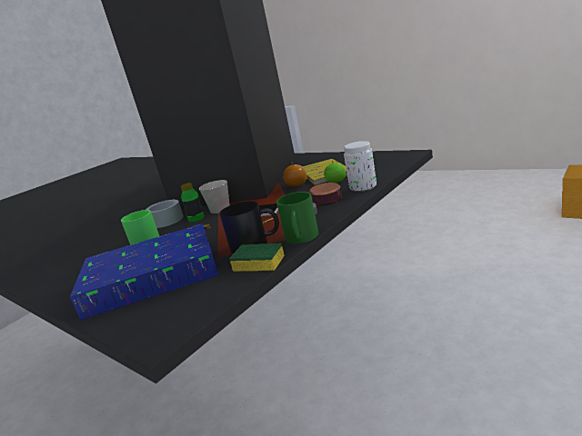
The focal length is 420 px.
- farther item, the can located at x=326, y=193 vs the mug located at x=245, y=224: can
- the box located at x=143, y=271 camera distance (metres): 0.82
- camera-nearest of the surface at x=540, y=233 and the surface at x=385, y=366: surface at x=385, y=366
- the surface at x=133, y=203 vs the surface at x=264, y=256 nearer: surface at x=264, y=256
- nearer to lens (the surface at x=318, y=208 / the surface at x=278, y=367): surface at x=318, y=208
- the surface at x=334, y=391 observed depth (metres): 1.74
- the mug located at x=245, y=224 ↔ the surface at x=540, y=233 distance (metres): 2.30
